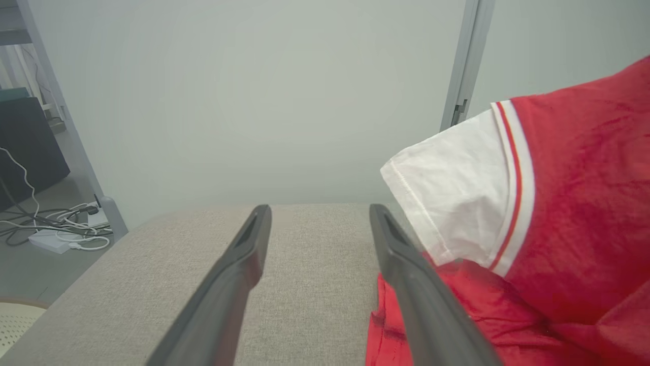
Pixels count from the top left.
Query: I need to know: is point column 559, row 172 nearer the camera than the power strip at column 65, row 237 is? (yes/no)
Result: Yes.
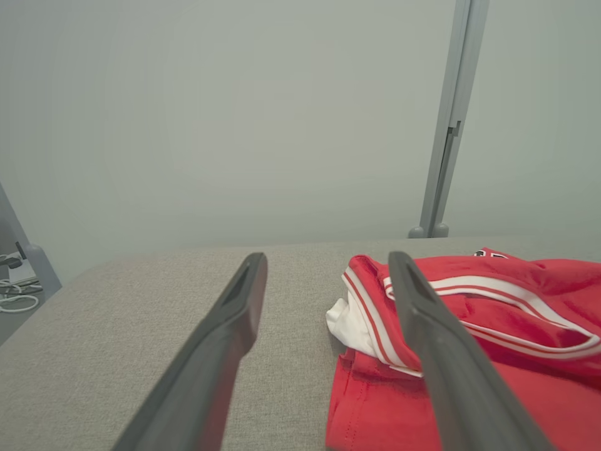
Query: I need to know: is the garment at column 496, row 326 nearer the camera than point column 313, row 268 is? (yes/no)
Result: Yes.
